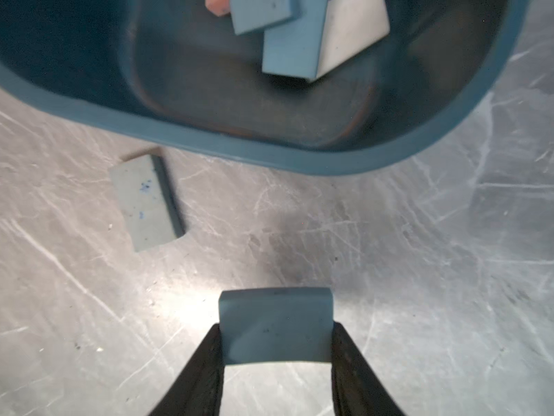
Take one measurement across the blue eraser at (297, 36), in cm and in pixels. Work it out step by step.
Real size ~ 2.4 cm
Edge pixels: (265, 32), (321, 40)
Size in the image = sqrt((321 - 265)**2 + (40 - 32)**2) = 57 px
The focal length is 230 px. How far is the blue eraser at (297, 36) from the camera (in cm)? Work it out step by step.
Depth = focal length * real size / size in the image = 230 * 2.4 / 57 = 9.7 cm
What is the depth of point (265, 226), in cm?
13.0
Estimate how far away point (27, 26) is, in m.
0.080
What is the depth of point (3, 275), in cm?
13.8
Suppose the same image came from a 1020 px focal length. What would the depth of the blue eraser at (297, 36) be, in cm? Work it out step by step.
Depth = focal length * real size / size in the image = 1020 * 2.4 / 57 = 42.9 cm
